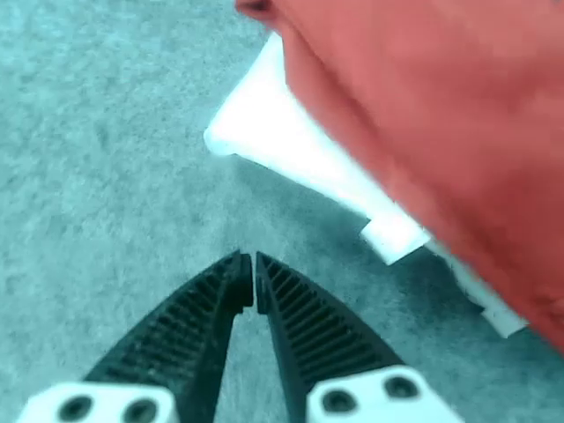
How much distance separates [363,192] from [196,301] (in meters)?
0.065

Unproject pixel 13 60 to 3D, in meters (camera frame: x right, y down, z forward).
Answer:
(-0.129, -0.071, 0.196)

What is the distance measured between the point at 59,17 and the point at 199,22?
7.1 centimetres

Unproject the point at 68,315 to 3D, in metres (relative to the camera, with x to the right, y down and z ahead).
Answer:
(-0.084, 0.044, 0.163)

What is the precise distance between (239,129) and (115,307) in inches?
3.51

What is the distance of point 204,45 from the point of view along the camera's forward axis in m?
0.205

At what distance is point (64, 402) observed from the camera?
2.84 inches

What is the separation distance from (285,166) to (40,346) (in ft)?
0.394

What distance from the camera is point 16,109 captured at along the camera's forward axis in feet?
0.618

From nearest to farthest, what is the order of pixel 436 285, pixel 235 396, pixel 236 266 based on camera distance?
pixel 236 266, pixel 235 396, pixel 436 285

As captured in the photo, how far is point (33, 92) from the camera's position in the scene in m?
0.191

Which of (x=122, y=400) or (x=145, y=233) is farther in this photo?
(x=145, y=233)

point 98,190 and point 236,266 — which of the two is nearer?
point 236,266

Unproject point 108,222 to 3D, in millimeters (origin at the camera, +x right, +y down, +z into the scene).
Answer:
(-73, 7, 175)

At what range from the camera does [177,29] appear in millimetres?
207

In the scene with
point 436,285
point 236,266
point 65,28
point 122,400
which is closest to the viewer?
point 122,400

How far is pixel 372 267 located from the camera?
6.94 inches

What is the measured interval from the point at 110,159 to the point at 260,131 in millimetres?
81

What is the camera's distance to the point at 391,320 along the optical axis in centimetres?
17.0

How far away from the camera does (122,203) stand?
17.8 cm

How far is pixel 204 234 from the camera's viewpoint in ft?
0.575

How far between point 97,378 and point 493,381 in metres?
0.156

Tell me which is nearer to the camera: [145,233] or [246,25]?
[145,233]
